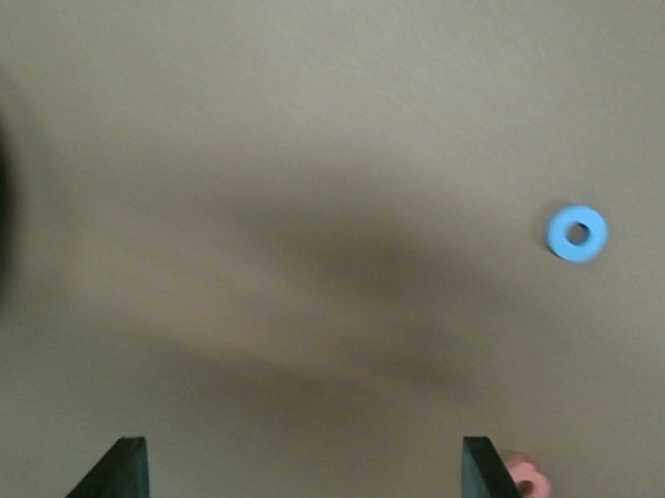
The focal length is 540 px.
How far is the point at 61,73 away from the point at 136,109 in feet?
0.12

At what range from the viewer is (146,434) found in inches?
11.10

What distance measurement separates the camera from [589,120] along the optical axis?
22.9 cm

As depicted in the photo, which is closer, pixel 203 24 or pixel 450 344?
pixel 203 24

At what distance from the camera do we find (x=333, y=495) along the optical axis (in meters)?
0.28

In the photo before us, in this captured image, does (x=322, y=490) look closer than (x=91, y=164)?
No

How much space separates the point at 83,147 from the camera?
0.816ft

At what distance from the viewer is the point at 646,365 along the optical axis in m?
0.25

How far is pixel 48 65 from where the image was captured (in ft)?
0.79

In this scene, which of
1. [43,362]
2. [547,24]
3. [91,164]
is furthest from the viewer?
[43,362]

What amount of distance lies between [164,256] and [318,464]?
0.436 ft

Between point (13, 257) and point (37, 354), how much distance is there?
51 millimetres

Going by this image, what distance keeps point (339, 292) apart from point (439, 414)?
0.08 m

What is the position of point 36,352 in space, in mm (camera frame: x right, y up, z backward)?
(-152, -54, -275)

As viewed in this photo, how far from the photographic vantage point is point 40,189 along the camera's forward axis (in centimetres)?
25.5

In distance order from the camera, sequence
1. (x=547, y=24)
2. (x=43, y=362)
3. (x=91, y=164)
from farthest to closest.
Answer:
(x=43, y=362) > (x=91, y=164) > (x=547, y=24)

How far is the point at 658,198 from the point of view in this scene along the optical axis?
0.769ft

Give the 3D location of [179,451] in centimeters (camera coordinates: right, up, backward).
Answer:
(-8.1, -10.8, -28.3)

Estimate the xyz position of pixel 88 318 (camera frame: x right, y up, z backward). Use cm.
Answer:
(-12.2, -3.5, -26.9)

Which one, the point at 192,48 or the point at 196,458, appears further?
the point at 196,458

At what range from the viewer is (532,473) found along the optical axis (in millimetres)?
266

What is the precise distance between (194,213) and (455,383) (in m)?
0.15

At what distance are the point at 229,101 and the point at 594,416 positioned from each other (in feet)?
0.76
